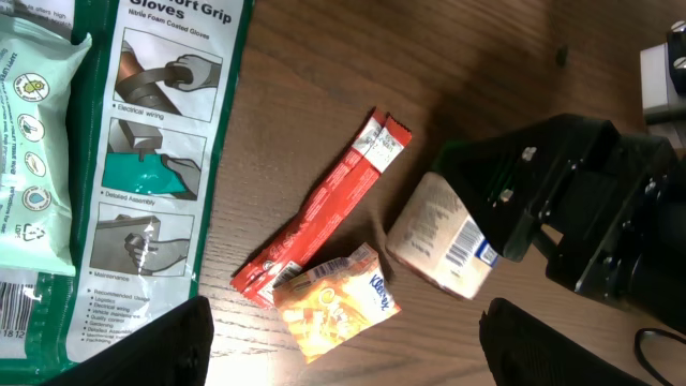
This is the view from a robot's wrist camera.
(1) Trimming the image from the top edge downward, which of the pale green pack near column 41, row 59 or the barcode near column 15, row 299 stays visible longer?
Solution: the barcode
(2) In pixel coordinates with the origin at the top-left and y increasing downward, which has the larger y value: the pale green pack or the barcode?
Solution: the barcode
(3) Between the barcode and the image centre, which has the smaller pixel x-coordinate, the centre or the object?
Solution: the object
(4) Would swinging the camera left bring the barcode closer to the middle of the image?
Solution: yes
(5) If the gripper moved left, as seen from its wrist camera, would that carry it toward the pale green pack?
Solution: yes
